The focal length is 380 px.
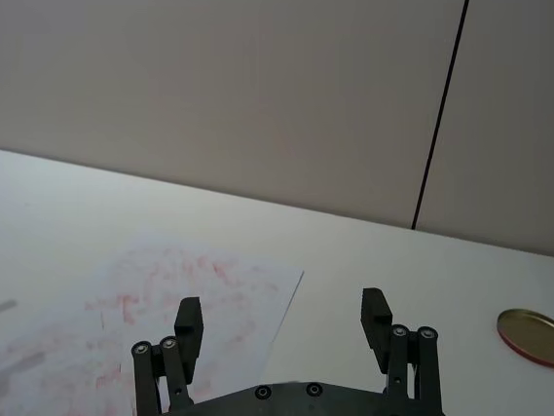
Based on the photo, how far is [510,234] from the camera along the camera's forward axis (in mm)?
493

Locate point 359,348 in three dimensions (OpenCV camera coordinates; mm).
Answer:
(73, 123, 338)

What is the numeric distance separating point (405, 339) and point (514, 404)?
22.5 centimetres

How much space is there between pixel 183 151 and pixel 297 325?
0.333 metres

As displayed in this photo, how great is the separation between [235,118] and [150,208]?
171mm

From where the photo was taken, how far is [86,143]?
2.029ft

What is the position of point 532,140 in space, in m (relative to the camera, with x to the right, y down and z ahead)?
(0.289, -0.076, 0.436)

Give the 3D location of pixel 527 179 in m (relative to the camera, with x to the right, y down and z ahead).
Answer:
(0.297, -0.034, 0.457)

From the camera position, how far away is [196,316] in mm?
166

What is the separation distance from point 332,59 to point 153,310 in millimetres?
342

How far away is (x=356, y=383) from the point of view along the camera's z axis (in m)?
0.305

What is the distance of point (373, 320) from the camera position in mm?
164

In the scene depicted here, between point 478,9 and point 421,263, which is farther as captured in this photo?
point 421,263

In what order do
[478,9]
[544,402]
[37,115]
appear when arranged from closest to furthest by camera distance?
1. [544,402]
2. [478,9]
3. [37,115]

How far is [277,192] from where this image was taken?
0.562 meters

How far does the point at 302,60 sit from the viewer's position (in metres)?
0.466

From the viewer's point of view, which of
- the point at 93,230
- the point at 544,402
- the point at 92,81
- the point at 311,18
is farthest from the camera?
the point at 92,81

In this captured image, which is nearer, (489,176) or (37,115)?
(489,176)

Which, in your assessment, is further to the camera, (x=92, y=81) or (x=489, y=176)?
(x=92, y=81)

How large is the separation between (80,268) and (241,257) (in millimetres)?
173

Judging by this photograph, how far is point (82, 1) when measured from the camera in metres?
0.508

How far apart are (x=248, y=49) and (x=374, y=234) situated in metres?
0.286

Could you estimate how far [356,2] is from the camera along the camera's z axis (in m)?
0.421
